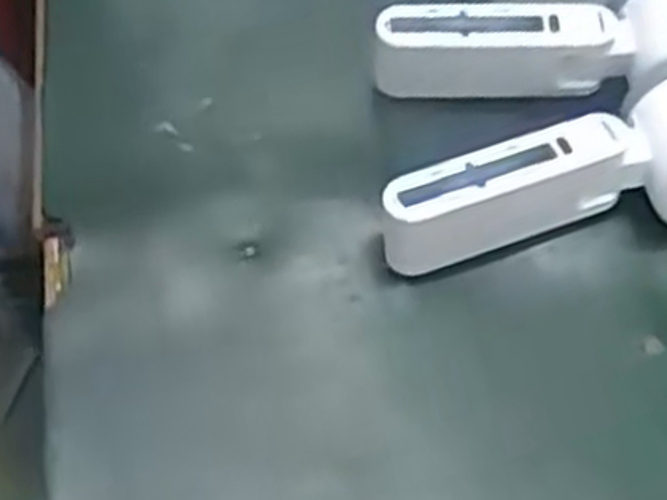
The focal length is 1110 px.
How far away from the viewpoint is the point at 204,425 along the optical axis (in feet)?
1.385

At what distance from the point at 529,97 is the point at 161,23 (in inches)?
6.71

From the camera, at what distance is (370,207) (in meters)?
0.473

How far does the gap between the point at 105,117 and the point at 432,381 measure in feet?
0.593

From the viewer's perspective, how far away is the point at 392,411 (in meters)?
0.433

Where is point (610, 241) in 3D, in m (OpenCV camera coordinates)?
(0.117, -0.004, 0.465)

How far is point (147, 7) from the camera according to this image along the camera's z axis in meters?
0.515

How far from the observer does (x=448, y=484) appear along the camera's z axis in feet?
1.379

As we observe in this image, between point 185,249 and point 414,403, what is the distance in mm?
112

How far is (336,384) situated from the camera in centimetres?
43.5

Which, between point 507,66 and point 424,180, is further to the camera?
point 507,66

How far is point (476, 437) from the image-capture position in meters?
0.430

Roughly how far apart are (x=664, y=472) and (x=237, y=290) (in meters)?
0.181

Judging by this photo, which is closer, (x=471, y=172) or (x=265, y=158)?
(x=471, y=172)

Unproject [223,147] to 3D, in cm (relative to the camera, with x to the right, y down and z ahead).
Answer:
(-4.9, -4.6, 49.0)

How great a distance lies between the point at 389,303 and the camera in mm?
454

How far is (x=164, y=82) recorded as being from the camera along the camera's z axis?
0.487m

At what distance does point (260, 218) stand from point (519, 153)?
0.112 m

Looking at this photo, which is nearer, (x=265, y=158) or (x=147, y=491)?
(x=147, y=491)

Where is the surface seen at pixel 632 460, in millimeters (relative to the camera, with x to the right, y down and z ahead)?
(114, 80, 423)
